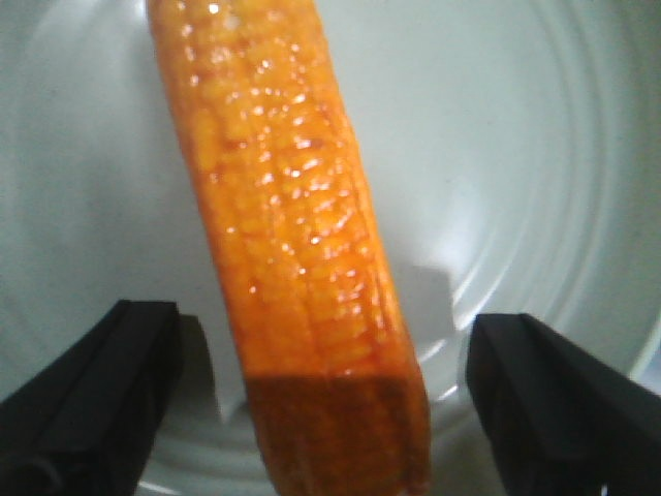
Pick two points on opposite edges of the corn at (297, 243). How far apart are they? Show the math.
True size ≈ 3.3 cm
Endpoints: (216, 265), (375, 223)
Size in the image = √((375 − 216)² + (265 − 223)²) = 164 px
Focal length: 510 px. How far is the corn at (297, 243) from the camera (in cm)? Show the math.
Depth = focal length × true size ÷ size in the image = 510 × 3.3 ÷ 164 = 10.3 cm
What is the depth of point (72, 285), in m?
0.126
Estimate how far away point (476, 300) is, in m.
0.142
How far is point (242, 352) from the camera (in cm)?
10.0
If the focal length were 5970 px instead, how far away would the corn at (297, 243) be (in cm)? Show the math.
Depth = focal length × true size ÷ size in the image = 5970 × 3.3 ÷ 164 = 120.1 cm
